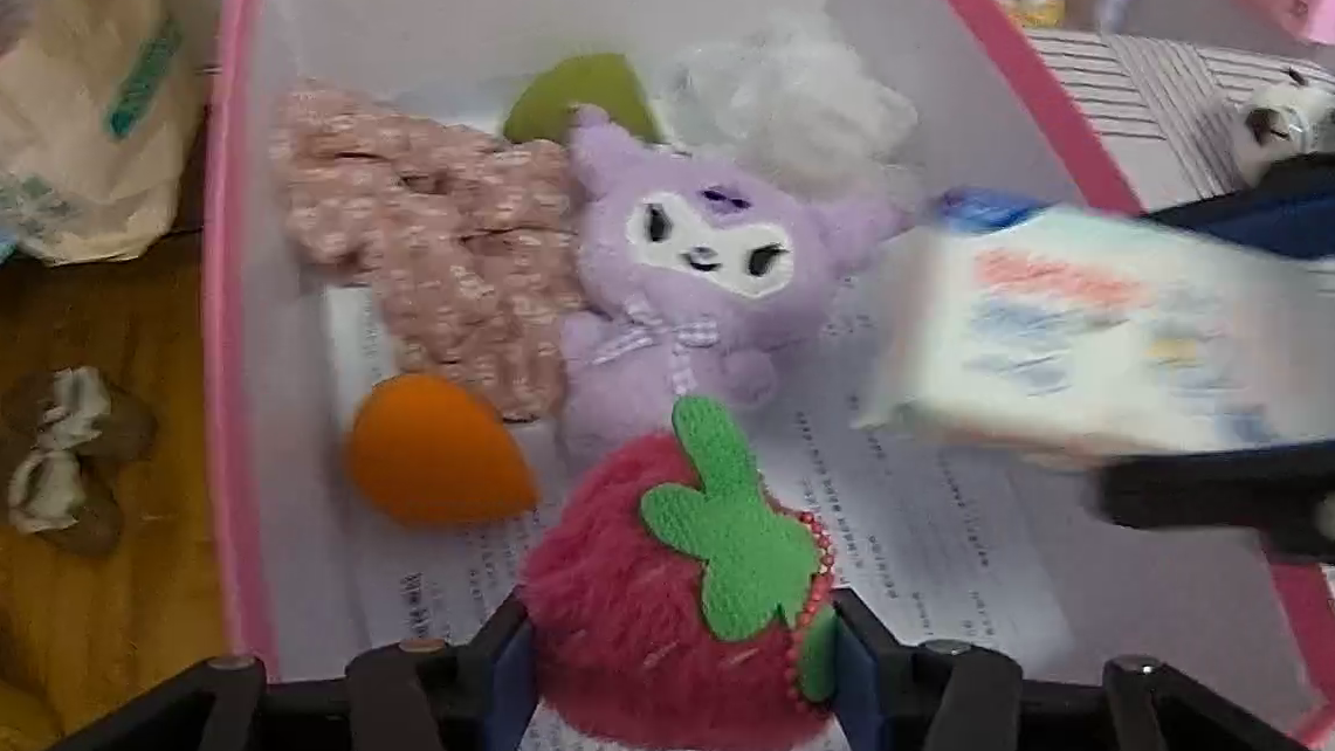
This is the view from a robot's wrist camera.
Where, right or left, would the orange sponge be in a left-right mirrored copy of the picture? Right
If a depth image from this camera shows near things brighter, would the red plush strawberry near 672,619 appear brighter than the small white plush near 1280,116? Yes
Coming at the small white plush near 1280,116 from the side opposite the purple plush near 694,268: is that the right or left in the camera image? Right
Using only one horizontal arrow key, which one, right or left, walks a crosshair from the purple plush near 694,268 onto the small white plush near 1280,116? Right
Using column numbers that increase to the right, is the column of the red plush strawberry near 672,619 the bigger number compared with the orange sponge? Yes
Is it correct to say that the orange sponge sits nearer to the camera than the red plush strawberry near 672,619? No
